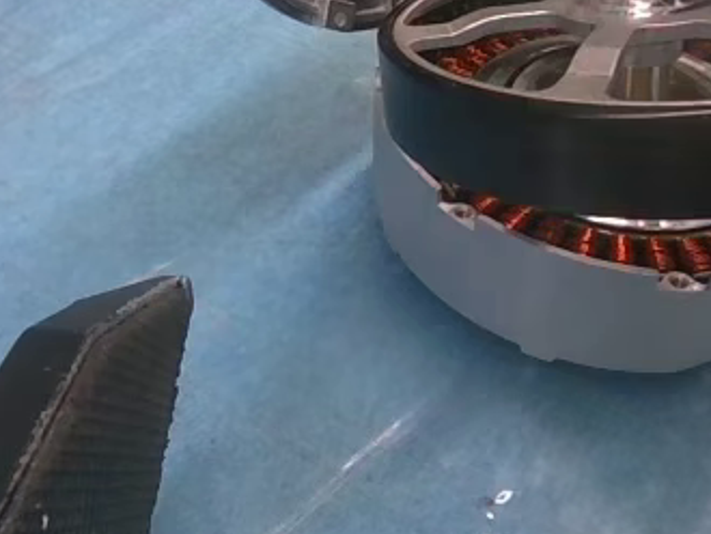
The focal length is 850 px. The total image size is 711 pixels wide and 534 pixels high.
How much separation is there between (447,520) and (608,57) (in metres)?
0.07

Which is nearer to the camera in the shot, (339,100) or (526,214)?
(526,214)

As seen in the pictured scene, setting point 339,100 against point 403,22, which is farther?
point 339,100

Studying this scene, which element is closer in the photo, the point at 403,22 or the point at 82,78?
the point at 403,22

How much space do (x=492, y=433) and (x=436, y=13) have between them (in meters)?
0.07

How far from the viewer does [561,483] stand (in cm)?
13.6

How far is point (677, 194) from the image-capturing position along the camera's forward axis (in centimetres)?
11.2

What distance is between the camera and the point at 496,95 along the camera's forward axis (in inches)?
4.52

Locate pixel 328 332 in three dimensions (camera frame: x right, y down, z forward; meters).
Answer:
(-0.005, 0.012, 0.156)

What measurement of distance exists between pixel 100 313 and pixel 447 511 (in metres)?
0.07

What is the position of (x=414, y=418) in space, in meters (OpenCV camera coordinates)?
(0.010, 0.025, 0.145)

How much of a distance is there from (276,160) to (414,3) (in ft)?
0.17

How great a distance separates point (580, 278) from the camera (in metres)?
0.13

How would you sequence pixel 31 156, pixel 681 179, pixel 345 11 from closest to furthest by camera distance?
pixel 681 179 → pixel 345 11 → pixel 31 156

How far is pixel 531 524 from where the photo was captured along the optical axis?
0.13 meters

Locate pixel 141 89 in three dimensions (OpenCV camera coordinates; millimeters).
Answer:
(-52, -43, 206)

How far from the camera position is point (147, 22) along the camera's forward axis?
227 millimetres

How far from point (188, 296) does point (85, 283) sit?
0.07 m

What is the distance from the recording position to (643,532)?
13.1cm

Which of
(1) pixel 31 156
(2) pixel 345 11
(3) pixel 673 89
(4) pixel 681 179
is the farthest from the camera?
(1) pixel 31 156

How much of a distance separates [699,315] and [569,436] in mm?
30

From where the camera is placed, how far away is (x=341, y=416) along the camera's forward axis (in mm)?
145

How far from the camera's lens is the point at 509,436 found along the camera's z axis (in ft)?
0.47
